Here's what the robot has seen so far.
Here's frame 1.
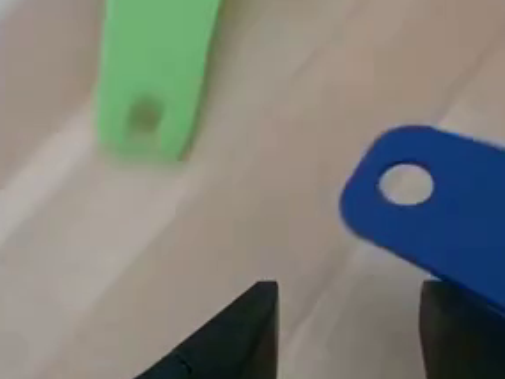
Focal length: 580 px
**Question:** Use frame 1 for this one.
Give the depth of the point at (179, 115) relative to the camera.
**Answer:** about 173 mm

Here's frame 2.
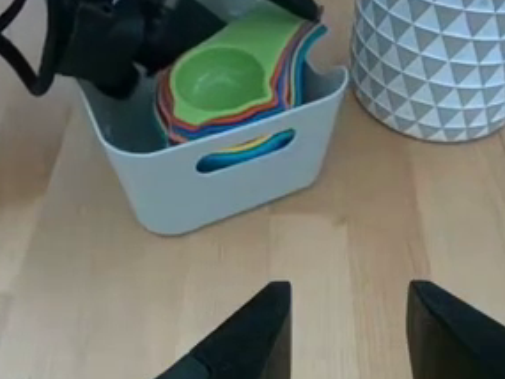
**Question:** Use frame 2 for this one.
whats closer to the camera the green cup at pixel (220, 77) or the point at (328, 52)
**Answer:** the green cup at pixel (220, 77)

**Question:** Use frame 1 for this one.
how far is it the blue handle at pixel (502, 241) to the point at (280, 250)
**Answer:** about 74 mm

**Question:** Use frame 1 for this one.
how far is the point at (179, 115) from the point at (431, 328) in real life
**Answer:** about 104 mm

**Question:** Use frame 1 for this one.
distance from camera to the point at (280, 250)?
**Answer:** about 163 mm

